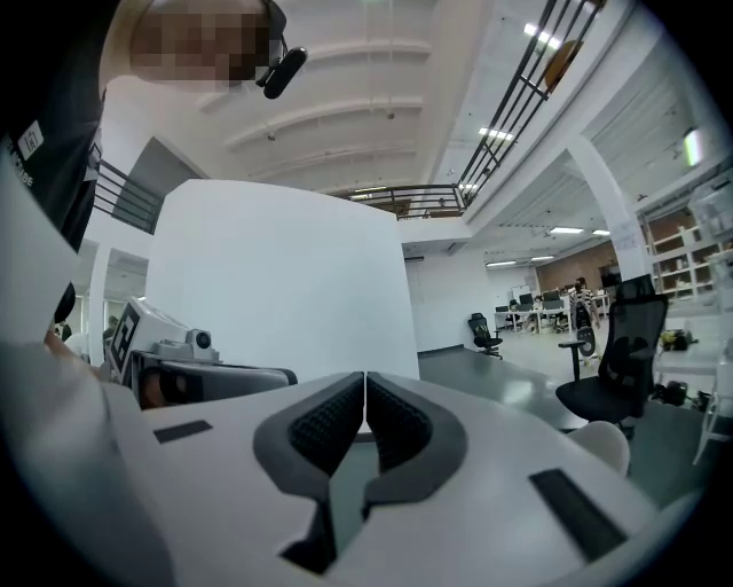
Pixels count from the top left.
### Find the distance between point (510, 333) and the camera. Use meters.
5.089 meters

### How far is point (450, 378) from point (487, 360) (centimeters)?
108.4 centimeters

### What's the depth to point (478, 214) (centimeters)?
266.0 centimeters

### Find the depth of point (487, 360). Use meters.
2.735 meters

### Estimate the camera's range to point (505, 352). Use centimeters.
331.6 centimeters

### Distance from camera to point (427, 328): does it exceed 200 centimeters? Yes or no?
yes

